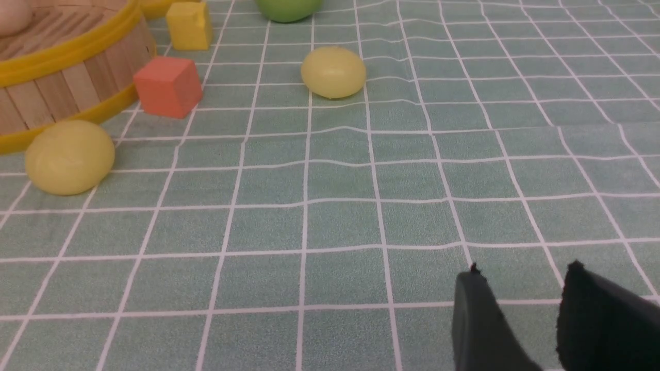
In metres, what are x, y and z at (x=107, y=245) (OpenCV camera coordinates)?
(-0.147, 0.033, 0.297)

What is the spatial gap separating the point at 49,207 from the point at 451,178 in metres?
0.282

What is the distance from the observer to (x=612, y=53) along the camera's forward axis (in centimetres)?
42.9

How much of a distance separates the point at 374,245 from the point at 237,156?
137mm

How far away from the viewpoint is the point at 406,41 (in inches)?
18.20

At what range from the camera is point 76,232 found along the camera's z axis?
31.0cm

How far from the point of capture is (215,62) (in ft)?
1.555

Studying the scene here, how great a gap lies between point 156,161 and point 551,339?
29.1cm

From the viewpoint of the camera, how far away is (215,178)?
332 mm

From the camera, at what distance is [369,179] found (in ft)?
1.022

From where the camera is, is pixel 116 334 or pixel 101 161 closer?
pixel 116 334

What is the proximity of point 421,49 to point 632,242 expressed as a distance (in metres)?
0.263

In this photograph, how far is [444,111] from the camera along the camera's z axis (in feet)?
1.218

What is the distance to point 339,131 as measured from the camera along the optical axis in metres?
0.353

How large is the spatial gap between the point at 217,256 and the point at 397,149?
14.7 centimetres

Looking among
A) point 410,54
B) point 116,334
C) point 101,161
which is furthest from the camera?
point 410,54

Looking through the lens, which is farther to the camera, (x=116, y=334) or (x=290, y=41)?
(x=290, y=41)

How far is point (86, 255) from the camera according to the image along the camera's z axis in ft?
0.962

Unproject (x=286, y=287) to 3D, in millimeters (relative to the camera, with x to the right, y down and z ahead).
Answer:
(-29, 51, 256)

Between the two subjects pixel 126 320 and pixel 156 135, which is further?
pixel 156 135

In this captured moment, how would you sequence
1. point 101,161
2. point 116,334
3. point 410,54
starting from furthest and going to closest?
point 410,54 > point 101,161 > point 116,334

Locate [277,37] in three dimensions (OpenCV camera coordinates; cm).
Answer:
(-6.6, -16.5, 49.4)

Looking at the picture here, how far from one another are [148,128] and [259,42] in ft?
0.535
